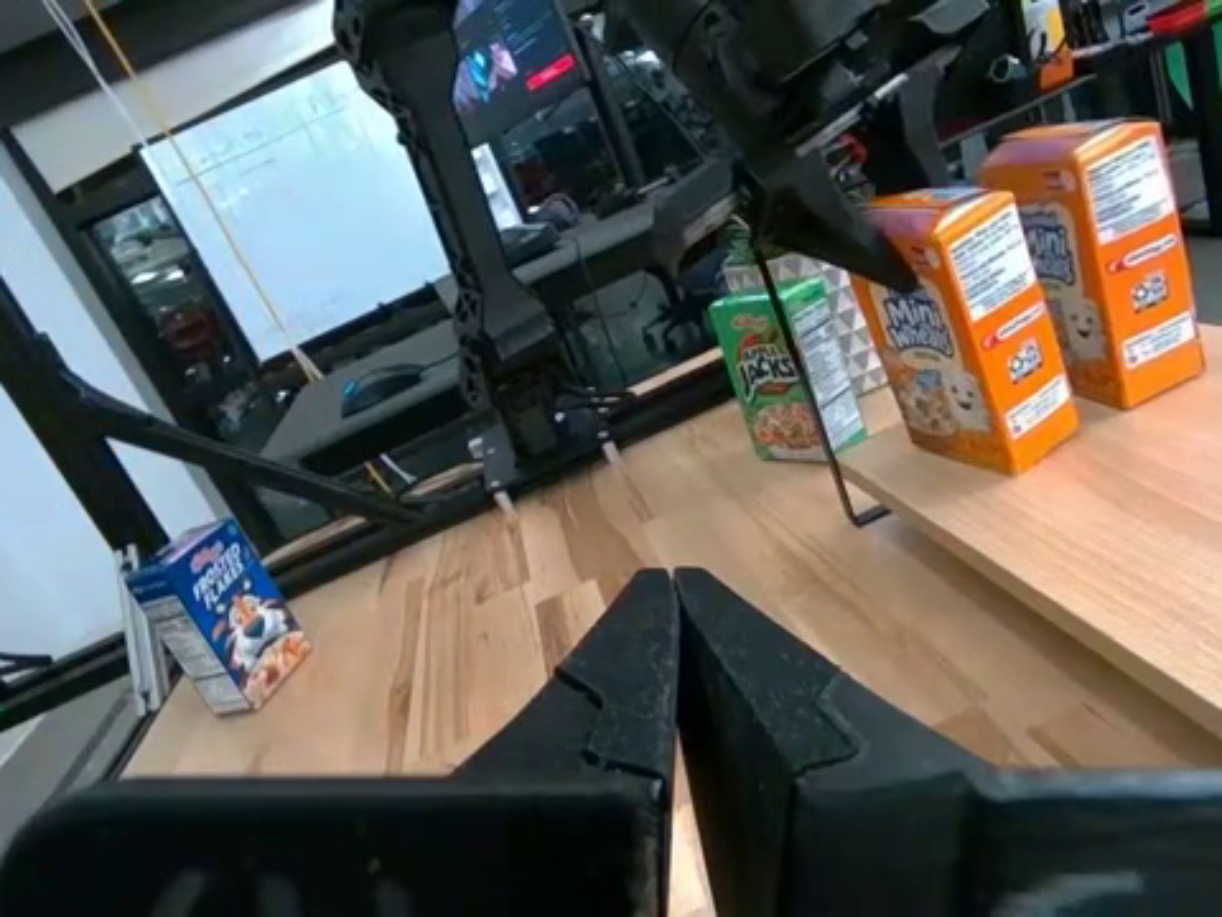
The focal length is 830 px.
Question: Let me know the length of the blue cereal box at <204, 587>. In centimetres, please.
Answer: 12.9 cm

Question: how far apart the green box at <770, 390> and the blue cereal box at <204, 587>
In centimetres, please.
Answer: 41.8 cm

Question: Estimate depth: the green box at <770, 390>. In centimetres, please.
Answer: 58.9 cm

